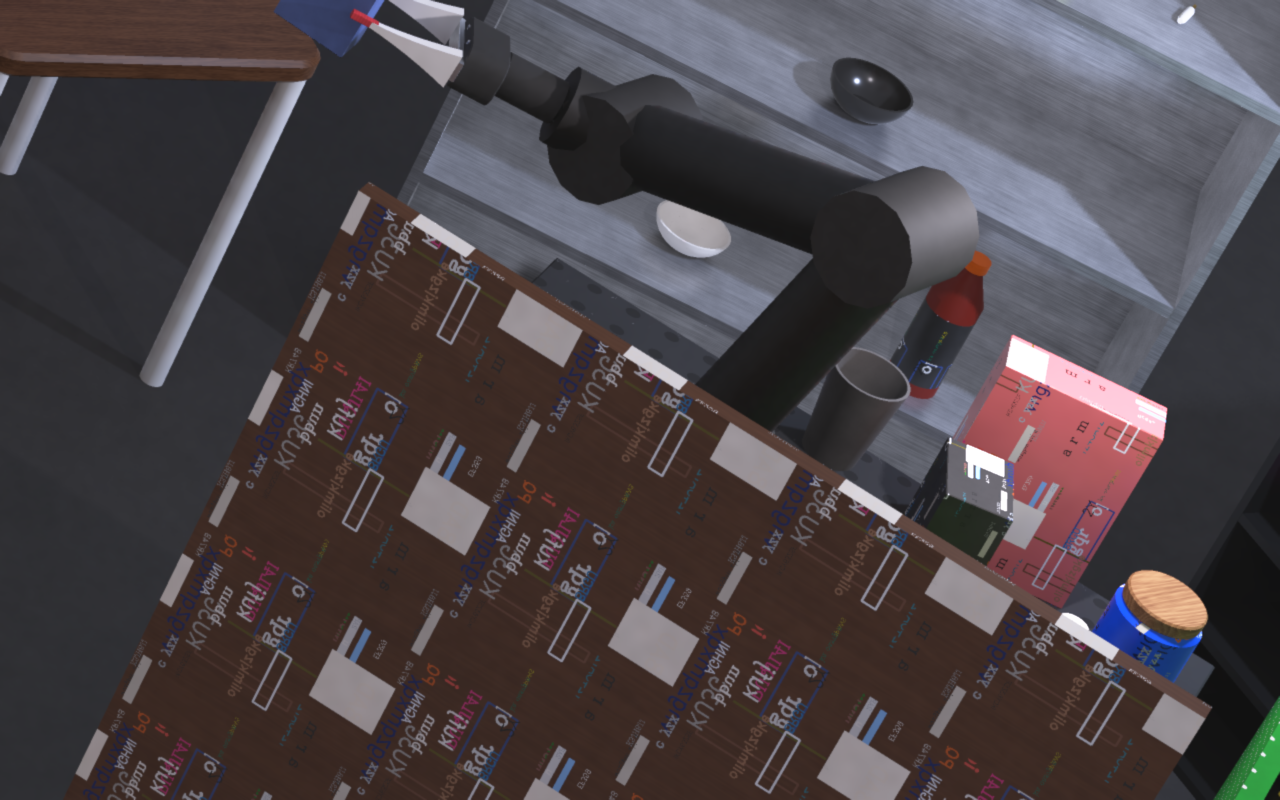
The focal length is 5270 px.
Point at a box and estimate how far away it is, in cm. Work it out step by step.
Pixel: (1059, 461)
Endpoints: (961, 422), (1118, 512)
Apparent size = sqrt((1118 - 961)**2 + (512 - 422)**2) = 181 px
Physical size ~ 16.8 cm
Depth = focal length * physical size / apparent size = 5270 * 16.8 / 181 = 489.1 cm
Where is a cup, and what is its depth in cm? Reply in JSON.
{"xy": [853, 408], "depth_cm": 491.6}
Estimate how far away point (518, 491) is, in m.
4.094
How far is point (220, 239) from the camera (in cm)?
578.5
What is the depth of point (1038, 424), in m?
4.845
